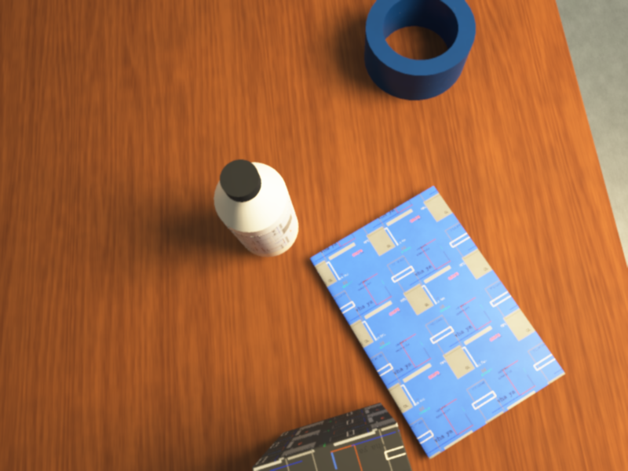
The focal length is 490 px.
Compare the depth of the bottle seen at (256,207) and the book seen at (435,321). Which is farther?
the book
I'd like the distance from the camera to the spot at pixel (283,424). No need to be exact.
46 centimetres
I need to know if the spot at pixel (479,297) is closer than 20 centimetres to the camera.
nope
What is the depth value of the spot at pixel (449,378)? No need to be exact.
45 centimetres
Okay, the spot at pixel (417,354) versus the spot at pixel (73,85): which one's closer to the camera?
the spot at pixel (417,354)
If I'm looking through this camera, how far away is the spot at pixel (474,290)? No need to be exact.
47 centimetres
Distance of the spot at pixel (171,250) from the lens? No need to be exact.
50 centimetres
